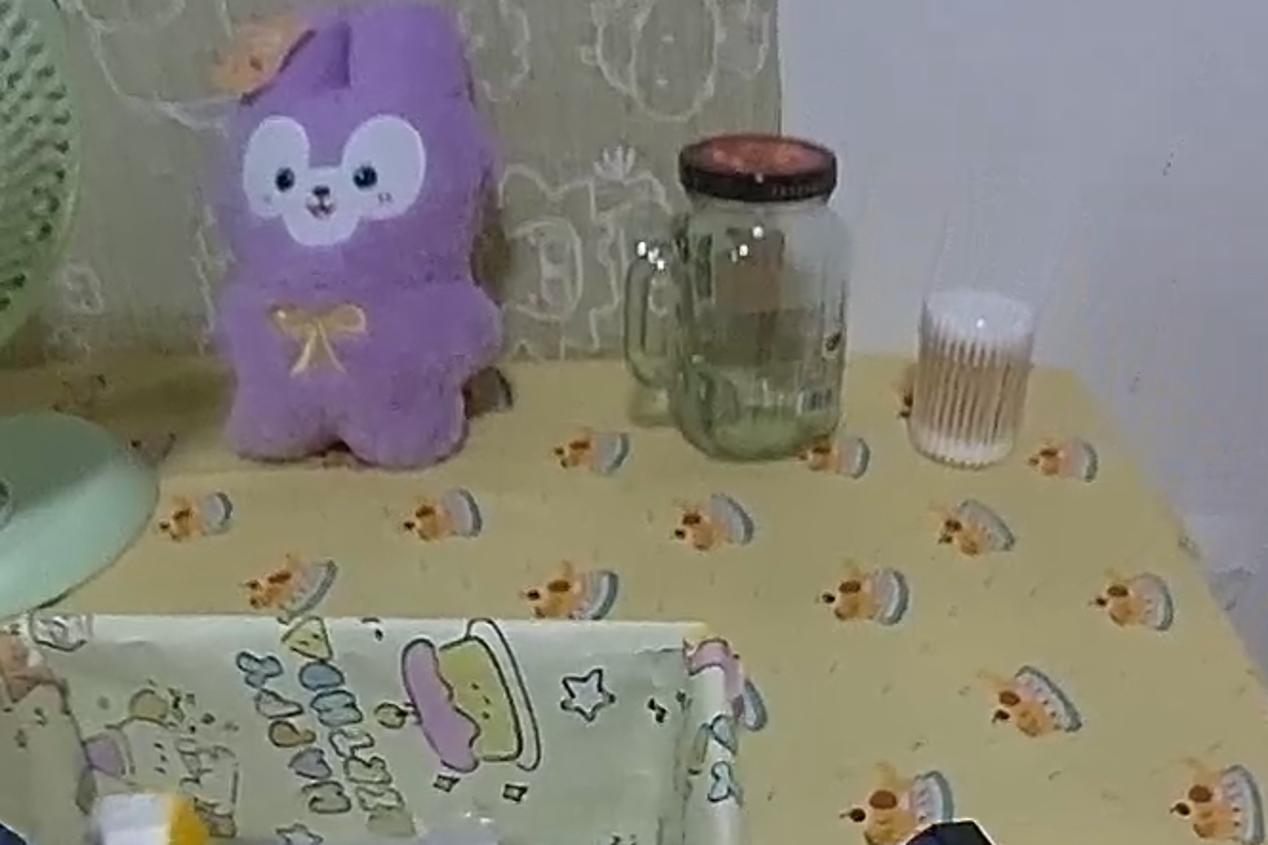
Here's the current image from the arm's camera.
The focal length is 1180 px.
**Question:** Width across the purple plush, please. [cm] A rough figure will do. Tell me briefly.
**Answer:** 12 cm, roughly.

